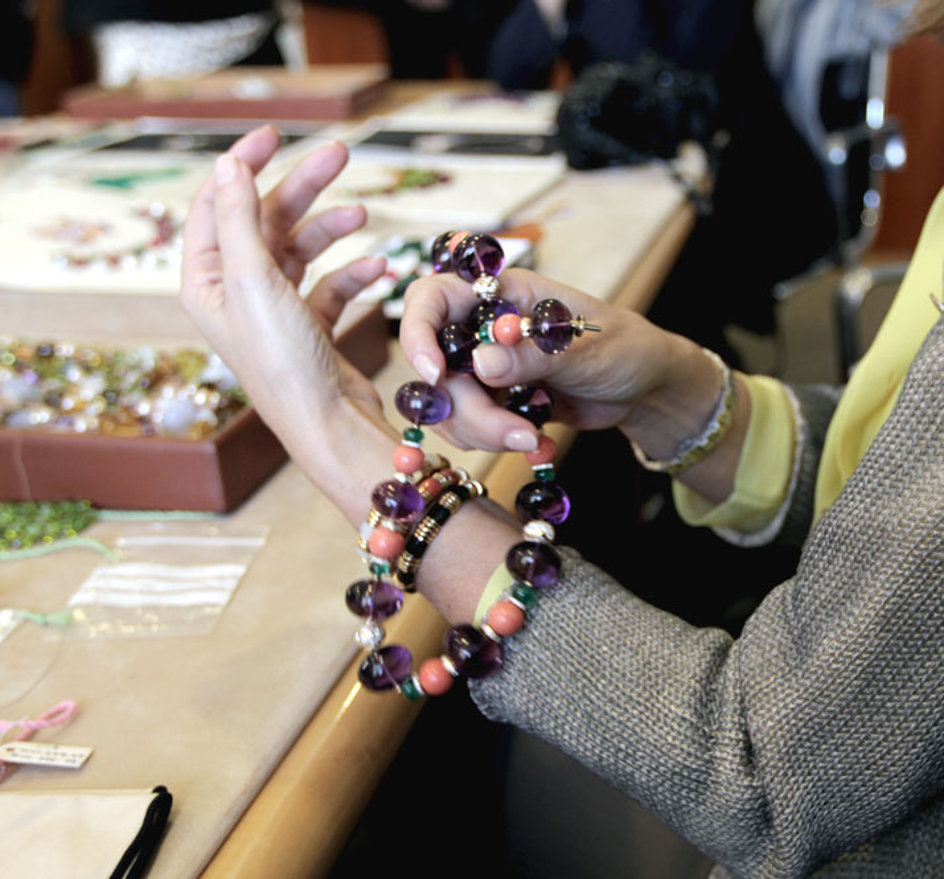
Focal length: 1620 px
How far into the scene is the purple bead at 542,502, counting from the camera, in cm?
63.7 centimetres
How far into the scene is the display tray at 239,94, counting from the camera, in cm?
140.4 centimetres
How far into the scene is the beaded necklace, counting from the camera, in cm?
62.8 centimetres
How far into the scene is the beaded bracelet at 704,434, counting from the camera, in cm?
74.2 centimetres
